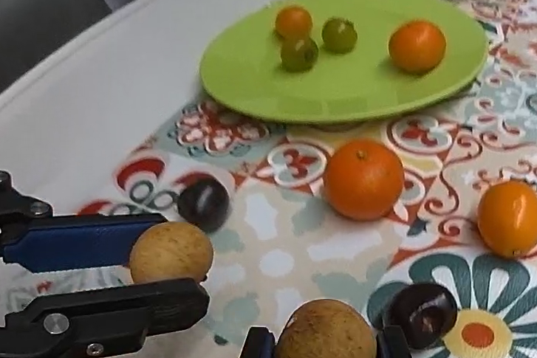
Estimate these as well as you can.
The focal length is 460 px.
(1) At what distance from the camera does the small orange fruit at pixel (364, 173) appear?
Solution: 21.0 centimetres
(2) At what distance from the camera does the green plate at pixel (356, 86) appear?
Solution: 30.6 centimetres
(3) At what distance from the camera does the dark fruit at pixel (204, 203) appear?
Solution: 22.6 centimetres
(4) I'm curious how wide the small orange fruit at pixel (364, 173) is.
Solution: 3.8 centimetres
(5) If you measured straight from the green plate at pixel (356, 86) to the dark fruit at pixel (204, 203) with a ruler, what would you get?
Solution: 14.2 centimetres
